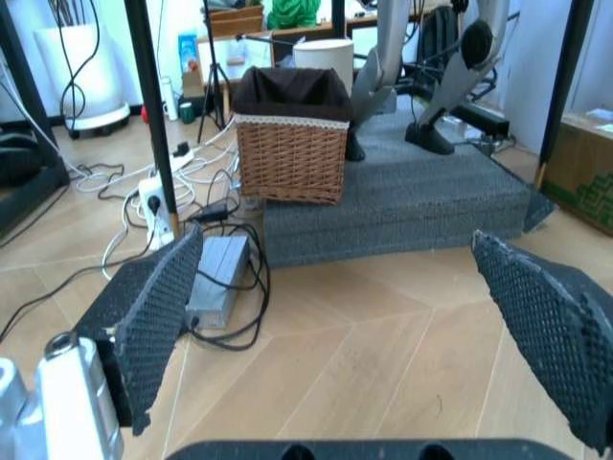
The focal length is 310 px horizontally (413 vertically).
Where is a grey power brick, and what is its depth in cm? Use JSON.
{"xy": [218, 273], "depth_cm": 81.8}
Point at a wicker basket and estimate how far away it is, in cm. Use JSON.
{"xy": [292, 144], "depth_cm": 83.2}
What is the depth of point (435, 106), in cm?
108.9
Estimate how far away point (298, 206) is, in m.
0.897
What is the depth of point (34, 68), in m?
2.203
